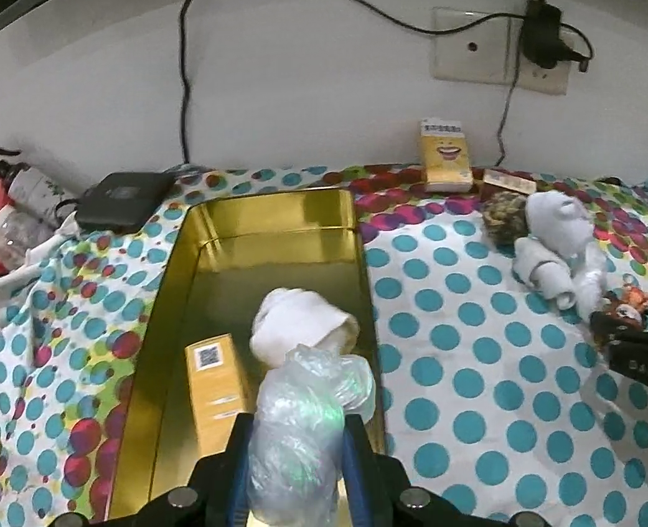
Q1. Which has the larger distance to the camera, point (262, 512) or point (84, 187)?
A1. Point (84, 187)

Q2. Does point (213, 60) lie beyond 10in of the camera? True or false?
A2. True

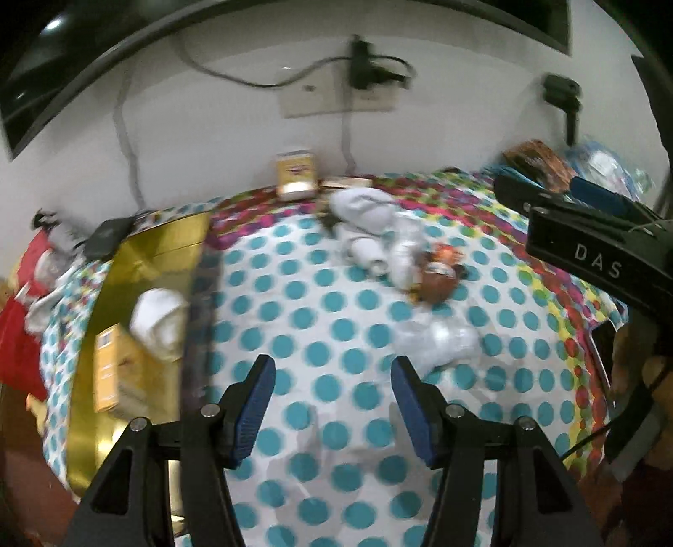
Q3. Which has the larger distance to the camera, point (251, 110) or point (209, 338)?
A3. Point (251, 110)

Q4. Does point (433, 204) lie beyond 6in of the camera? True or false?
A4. True

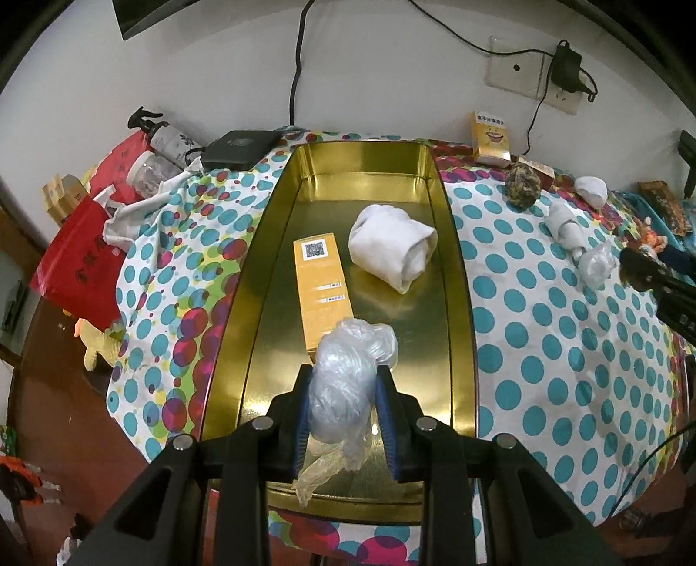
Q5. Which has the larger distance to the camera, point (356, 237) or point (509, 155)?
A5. Point (509, 155)

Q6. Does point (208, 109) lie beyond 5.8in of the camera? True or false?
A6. True

